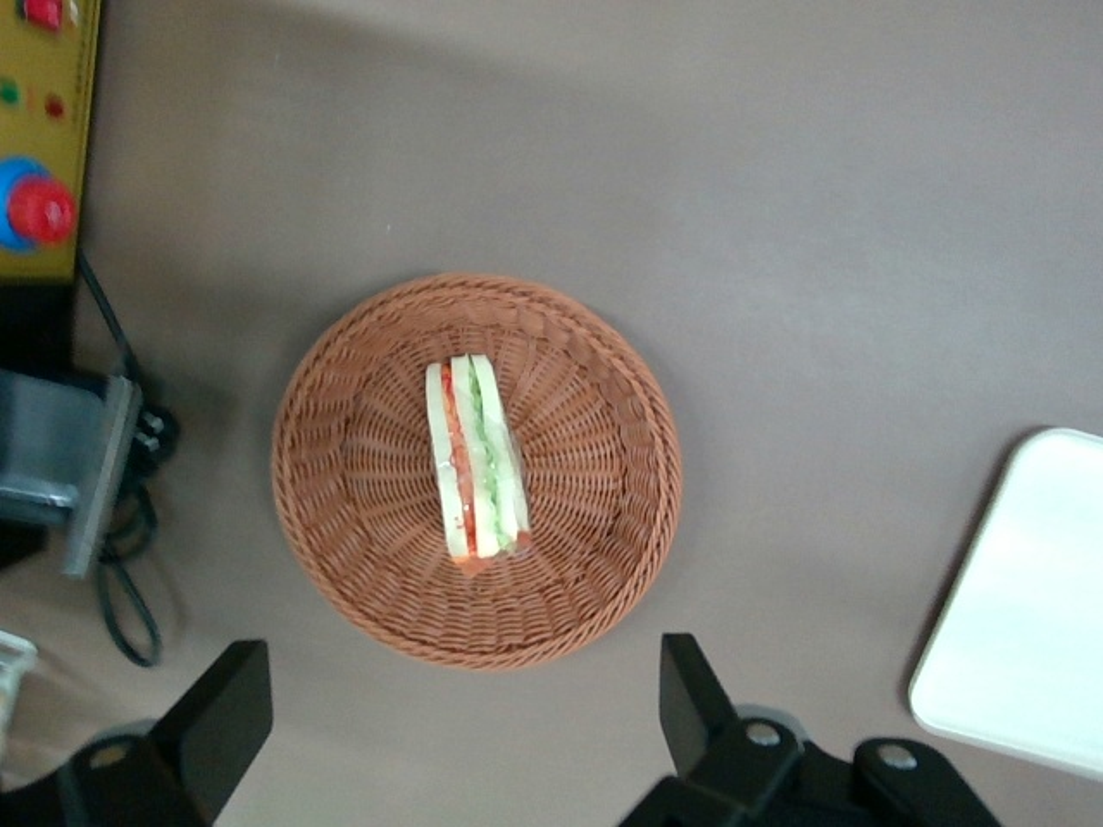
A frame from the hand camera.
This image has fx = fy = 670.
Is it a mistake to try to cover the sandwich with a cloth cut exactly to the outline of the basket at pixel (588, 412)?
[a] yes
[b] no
[b]
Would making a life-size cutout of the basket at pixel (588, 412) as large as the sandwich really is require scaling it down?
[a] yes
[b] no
[a]
